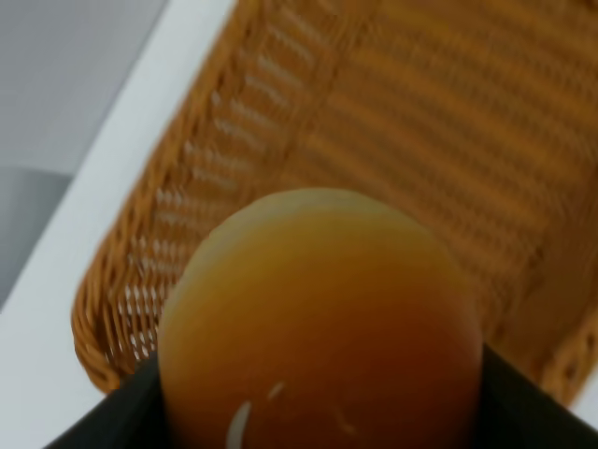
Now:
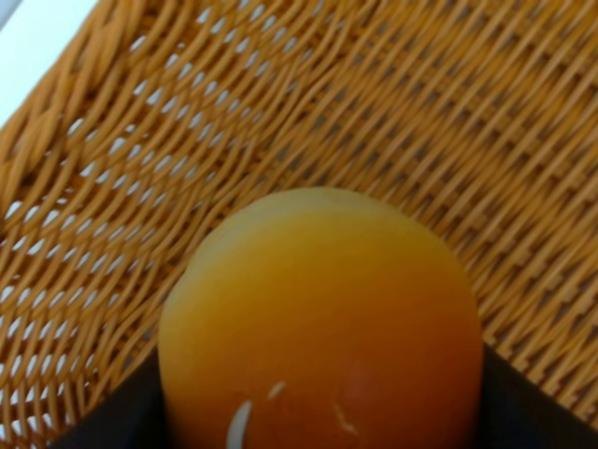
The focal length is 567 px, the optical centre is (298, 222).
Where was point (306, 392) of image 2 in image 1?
moved
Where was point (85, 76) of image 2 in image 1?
[192, 124]
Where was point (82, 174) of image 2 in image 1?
[192, 176]
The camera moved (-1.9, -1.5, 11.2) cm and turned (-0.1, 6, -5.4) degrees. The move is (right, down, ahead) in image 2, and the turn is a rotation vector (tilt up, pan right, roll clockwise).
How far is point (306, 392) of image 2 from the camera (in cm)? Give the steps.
In image 1: it moved, so can't triangulate
Estimated depth: about 7.8 cm
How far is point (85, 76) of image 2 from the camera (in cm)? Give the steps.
In image 1: (192, 124)
Lens distortion: small
With the camera's turn undone = (192, 124) rotated by (0.1, -6, 5.4) degrees = (139, 108)
Disparity in x = 139 - 85 = 54 px
Pixels from centre = 139 - 298 = -159 px
Depth = (focal length * move right - pixels from centre * move ahead) / disparity = (567 * (-1.9) - (-159) * 11.2) / 54 = (-1077.3 - (-1780.8)) / 54 = 703.5 / 54 = 13.0 cm
